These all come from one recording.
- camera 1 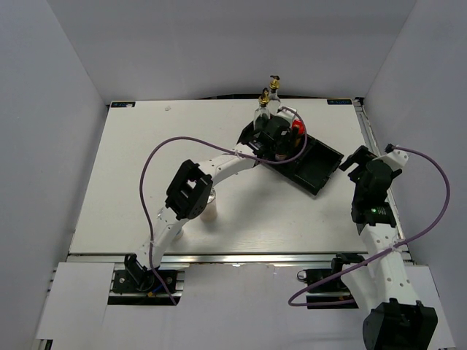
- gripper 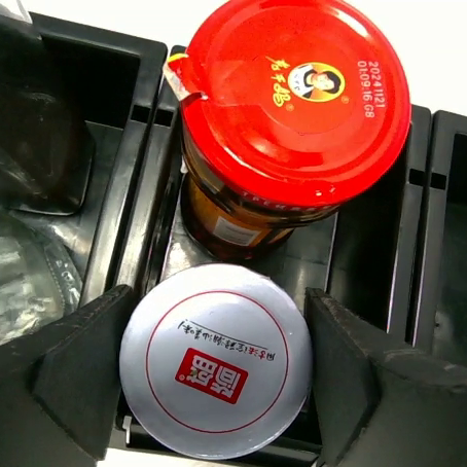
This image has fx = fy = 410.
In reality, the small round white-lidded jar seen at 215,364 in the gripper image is 6 cm wide.
